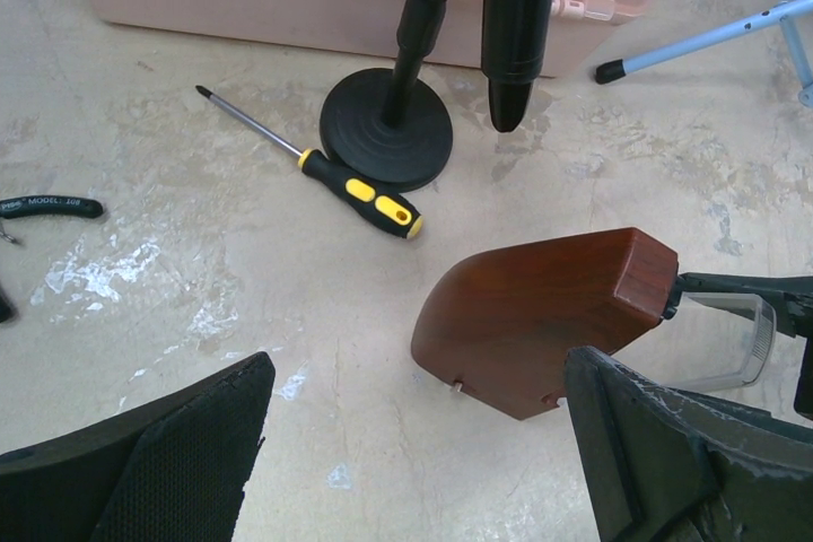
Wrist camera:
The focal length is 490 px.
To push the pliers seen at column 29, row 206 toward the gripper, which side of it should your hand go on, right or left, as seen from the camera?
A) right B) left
B)
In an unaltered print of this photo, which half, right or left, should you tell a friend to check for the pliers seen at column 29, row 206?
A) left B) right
A)
